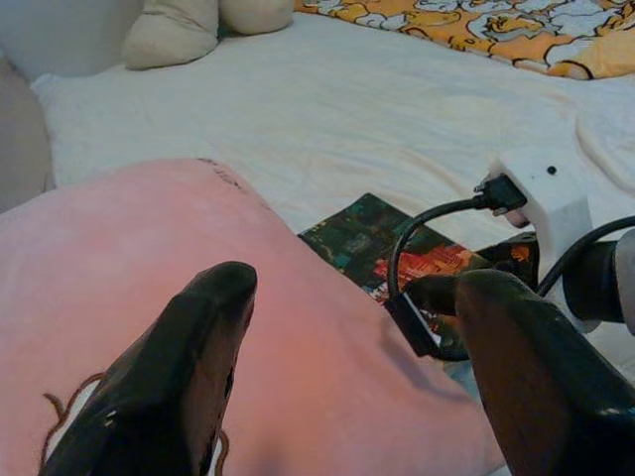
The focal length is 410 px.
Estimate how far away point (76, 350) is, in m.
0.193
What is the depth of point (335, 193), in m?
0.510
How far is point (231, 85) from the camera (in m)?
0.836
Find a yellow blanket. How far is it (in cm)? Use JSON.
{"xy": [573, 39], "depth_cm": 77.7}
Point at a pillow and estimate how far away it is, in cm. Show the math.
Position in the image: (173, 32)
Opposite edges: (128, 34), (216, 34)
Size in pixels = 216 - 128 = 88 px
Actual size: about 20.8 cm
Distance from the camera = focal length * actual size / size in pixels = 410 * 20.8 / 88 = 96.9 cm
